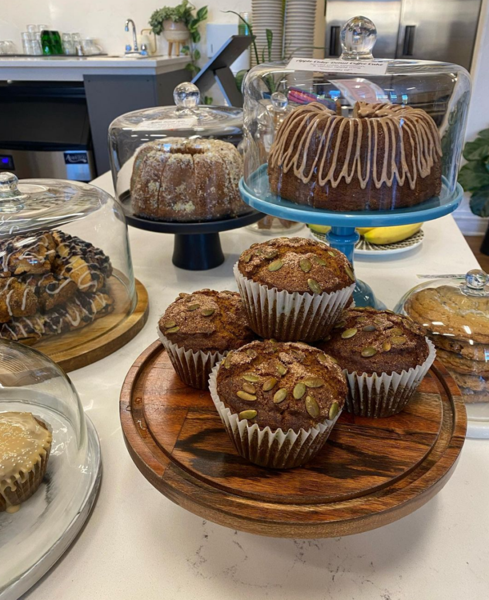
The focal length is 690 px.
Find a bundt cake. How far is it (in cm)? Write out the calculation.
Position in the image: (357, 157)
Endpoints: (269, 158), (441, 154)
Size in pixels = √((441 - 269)² + (158 - 154)²) = 172 px
True size ≈ 19.3 cm
Depth = focal length · true size / size in pixels = 690 · 19.3 / 172 = 77.4 cm
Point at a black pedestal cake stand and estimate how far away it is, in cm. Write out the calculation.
Position in the image: (192, 236)
Endpoints: (127, 222), (262, 217)
Size in pixels = √((262 - 127)² + (222 - 217)²) = 135 px
True size ≈ 21.2 cm
Depth = focal length · true size / size in pixels = 690 · 21.2 / 135 = 108.4 cm
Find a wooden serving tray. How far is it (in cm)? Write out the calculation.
Position in the image: (298, 495)
Endpoints: (127, 445), (451, 471)
Size in pixels = √((451 - 127)² + (471 - 445)²) = 325 px
True size ≈ 29.3 cm
Depth = focal length · true size / size in pixels = 690 · 29.3 / 325 = 62.2 cm
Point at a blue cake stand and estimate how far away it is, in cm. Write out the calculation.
Position in the image: (346, 220)
Endpoints: (243, 198), (452, 211)
Size in pixels = √((452 - 243)² + (211 - 198)²) = 209 px
True size ≈ 23.9 cm
Depth = focal length · true size / size in pixels = 690 · 23.9 / 209 = 78.9 cm
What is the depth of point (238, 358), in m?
0.650
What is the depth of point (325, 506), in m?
0.580
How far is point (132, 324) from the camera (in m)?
0.912
